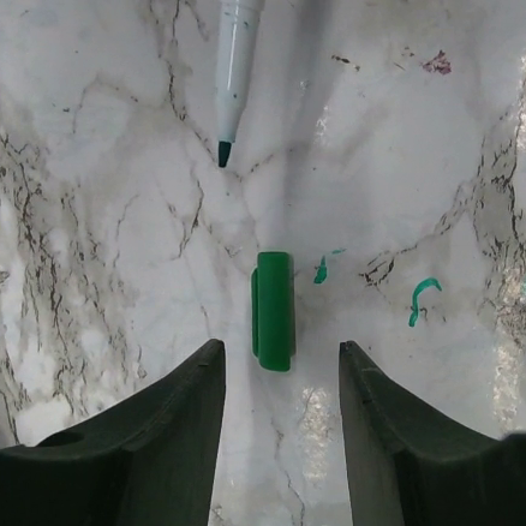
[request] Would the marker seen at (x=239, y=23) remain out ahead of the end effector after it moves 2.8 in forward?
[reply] No
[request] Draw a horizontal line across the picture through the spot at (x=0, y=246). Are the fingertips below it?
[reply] Yes
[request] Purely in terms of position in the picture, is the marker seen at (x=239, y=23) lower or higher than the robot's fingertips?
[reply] Higher
